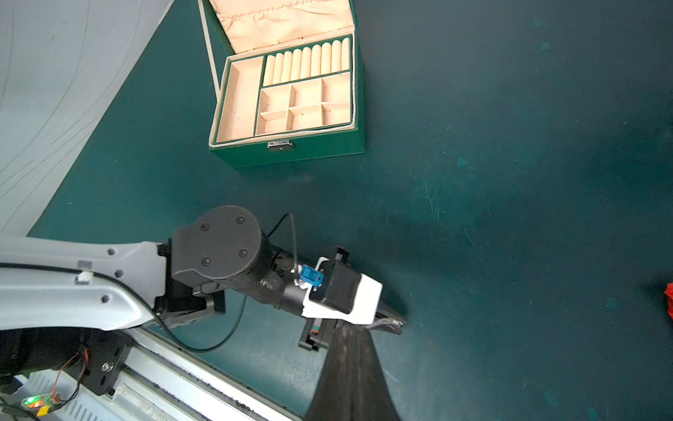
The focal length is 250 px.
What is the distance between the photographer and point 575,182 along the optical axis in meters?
0.308

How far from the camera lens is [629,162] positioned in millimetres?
301

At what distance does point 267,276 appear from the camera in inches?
9.75

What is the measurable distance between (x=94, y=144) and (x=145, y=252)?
51.0 cm

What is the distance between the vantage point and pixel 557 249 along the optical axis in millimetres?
290

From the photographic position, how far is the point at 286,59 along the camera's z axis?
0.405 metres

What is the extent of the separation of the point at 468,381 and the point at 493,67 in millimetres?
417

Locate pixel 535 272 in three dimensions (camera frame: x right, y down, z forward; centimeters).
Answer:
(23.5, 6.8, 28.8)

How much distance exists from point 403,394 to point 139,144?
61.4 cm

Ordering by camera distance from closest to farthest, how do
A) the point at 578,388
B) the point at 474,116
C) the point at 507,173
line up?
the point at 578,388, the point at 507,173, the point at 474,116

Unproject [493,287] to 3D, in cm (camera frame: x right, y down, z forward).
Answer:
(18.8, 8.5, 29.3)

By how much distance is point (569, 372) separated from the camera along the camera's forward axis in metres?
0.254

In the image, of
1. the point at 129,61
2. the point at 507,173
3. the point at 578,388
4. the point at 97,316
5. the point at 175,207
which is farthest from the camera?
the point at 129,61

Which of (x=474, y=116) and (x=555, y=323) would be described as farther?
(x=474, y=116)

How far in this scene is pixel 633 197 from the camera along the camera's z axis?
0.289 m

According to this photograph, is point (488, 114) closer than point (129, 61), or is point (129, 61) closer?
point (488, 114)

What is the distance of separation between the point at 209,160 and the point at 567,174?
21.64 inches

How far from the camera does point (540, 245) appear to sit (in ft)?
0.970

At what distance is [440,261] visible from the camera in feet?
1.034

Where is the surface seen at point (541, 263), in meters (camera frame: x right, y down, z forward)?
(0.243, 0.058, 0.289)

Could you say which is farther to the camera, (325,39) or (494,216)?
(325,39)

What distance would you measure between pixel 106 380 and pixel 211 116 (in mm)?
417

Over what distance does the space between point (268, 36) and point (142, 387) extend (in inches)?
20.76
